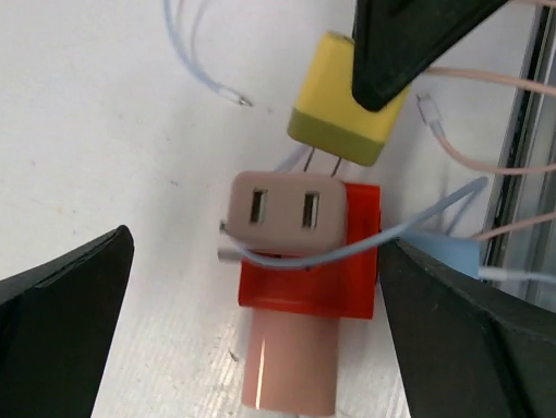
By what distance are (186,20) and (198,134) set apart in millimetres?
86

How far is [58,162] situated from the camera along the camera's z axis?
0.282 metres

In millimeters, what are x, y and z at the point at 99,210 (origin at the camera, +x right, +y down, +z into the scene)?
(-114, 1, 271)

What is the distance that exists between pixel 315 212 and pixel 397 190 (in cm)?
11.8

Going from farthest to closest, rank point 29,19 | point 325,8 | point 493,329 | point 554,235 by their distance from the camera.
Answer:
point 29,19 → point 325,8 → point 554,235 → point 493,329

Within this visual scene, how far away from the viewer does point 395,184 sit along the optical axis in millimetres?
247

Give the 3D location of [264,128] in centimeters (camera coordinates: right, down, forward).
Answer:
(-0.9, -5.0, 26.5)

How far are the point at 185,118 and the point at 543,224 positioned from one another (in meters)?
0.218

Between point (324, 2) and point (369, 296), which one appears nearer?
point (369, 296)

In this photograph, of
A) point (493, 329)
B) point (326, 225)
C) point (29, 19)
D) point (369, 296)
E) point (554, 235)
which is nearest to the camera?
point (493, 329)

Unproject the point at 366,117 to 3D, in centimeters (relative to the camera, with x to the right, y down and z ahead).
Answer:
(3.5, -3.6, 16.8)

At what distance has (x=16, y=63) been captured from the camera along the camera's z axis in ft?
0.994

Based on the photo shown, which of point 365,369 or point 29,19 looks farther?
point 29,19

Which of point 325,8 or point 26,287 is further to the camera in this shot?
point 325,8

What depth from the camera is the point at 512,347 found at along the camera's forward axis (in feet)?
0.225

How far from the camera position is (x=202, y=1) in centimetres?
29.0

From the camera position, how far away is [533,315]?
3.18 inches

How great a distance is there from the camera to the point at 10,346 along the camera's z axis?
0.268 ft

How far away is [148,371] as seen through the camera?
0.246 m

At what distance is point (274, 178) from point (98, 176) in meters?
0.175

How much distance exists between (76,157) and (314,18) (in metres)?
0.183

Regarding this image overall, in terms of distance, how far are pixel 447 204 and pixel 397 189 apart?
0.028 meters

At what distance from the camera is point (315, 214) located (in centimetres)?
14.3
